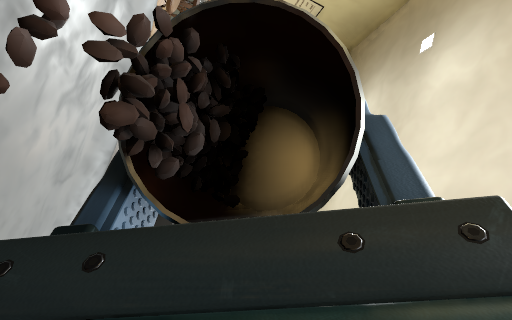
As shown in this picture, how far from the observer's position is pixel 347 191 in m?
4.24

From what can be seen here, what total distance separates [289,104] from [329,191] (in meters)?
0.10

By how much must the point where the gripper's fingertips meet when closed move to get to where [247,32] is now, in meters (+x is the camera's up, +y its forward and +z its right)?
(0.026, -0.033, -0.002)

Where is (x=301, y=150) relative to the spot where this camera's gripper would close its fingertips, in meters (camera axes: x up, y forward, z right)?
(-0.015, 0.040, 0.028)

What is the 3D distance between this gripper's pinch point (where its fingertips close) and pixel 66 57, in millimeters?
115

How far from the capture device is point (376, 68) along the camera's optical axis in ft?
15.73

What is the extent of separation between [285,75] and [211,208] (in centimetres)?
6.8

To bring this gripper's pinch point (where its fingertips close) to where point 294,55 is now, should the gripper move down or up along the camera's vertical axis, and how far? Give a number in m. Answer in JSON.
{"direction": "up", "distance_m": 0.020}

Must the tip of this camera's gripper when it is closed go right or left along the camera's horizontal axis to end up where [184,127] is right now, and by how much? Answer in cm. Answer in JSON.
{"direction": "left", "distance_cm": 2.1}

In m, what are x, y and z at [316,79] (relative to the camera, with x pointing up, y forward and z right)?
(0.032, 0.129, 0.024)

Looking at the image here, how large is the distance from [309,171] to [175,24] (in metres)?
0.11

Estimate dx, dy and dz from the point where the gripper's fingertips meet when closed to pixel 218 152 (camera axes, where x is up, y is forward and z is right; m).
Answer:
(-0.017, 0.007, -0.017)

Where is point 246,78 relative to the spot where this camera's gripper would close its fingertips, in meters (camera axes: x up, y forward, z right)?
(0.019, 0.006, -0.004)

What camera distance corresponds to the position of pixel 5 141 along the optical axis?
155 millimetres

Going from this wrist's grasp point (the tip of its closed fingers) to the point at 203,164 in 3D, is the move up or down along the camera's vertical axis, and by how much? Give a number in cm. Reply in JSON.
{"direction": "down", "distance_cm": 2.2}

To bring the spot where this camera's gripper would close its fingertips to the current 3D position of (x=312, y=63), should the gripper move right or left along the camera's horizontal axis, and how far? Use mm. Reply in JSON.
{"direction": "right", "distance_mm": 22}

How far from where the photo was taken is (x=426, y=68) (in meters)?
3.63

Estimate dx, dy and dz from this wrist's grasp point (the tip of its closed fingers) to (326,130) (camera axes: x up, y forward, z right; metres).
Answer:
(-0.007, 0.002, 0.034)

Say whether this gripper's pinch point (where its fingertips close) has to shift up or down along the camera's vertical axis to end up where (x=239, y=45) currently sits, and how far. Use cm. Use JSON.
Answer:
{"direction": "up", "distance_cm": 2.5}

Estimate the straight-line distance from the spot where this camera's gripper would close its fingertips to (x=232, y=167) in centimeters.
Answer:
3.0
